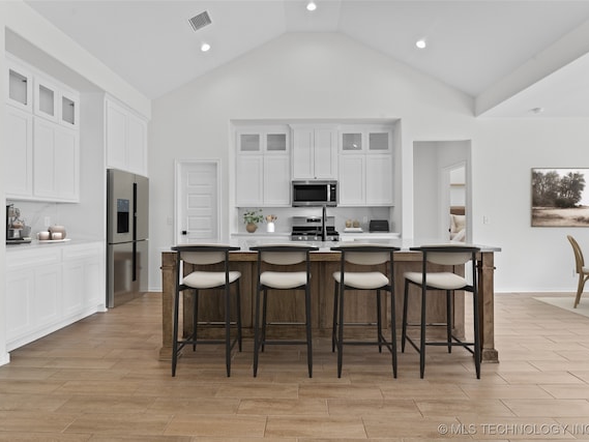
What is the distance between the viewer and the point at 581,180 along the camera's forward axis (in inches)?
249

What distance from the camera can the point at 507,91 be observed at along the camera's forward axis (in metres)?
5.40

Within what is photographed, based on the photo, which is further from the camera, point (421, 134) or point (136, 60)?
point (421, 134)

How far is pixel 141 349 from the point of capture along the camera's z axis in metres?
3.62

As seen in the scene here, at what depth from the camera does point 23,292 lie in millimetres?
3608

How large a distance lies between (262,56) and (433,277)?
4785 millimetres

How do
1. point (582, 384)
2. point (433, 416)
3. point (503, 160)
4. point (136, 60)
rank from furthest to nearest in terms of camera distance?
1. point (503, 160)
2. point (136, 60)
3. point (582, 384)
4. point (433, 416)

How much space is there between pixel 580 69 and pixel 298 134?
12.2ft

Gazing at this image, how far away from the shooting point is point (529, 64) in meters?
4.93

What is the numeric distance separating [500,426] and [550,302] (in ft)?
13.0

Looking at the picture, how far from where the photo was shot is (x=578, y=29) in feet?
13.3

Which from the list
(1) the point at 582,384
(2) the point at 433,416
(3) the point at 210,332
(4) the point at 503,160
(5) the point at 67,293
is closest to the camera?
(2) the point at 433,416

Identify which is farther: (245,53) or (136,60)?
(245,53)

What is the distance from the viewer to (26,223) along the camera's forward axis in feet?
15.2

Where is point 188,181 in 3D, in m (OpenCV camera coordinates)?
(-1.67, -0.62, 6.64)

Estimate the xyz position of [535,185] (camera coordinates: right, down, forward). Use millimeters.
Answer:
(3664, -535, 6357)

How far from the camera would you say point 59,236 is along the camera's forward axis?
4.45 meters

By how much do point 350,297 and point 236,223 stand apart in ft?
11.6

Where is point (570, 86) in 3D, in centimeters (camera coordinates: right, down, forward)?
(323, -157, 489)

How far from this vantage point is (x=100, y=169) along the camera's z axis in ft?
16.6

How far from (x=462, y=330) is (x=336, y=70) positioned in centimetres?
436

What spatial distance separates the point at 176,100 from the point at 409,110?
3601 mm
